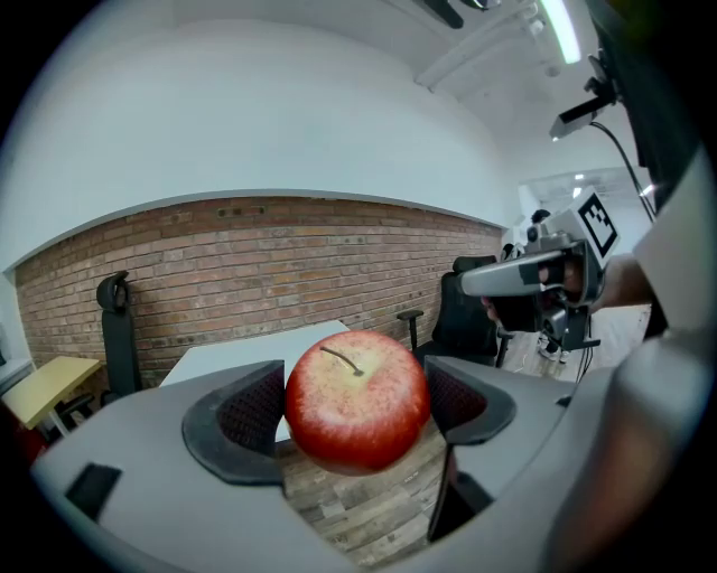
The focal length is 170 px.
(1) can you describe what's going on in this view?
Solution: a gripper with dark padded jaws is holding a shiny red piece of fruit with a stem in an indoor room. behind it there's a brick wall with white above, some tables and dark office chairs on a wood-look floor. on the right, a hand is near another device with a black and white square marker on it.
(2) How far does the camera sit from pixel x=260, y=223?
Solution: Pixel x=260, y=223 is at a depth of 705 mm.
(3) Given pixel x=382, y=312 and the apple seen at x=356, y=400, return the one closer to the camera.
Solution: Comparing pixel x=382, y=312 and the apple seen at x=356, y=400, the smaller distance from the camera belongs to the apple seen at x=356, y=400.
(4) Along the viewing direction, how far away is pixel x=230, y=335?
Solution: The distance from the camera to pixel x=230, y=335 is 679 mm.
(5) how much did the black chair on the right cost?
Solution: can't tell its price from a photo.
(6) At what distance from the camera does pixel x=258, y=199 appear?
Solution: In this image, the depth of pixel x=258, y=199 is roughly 683 mm.
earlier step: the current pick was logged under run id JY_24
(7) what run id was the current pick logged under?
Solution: run id JY_24
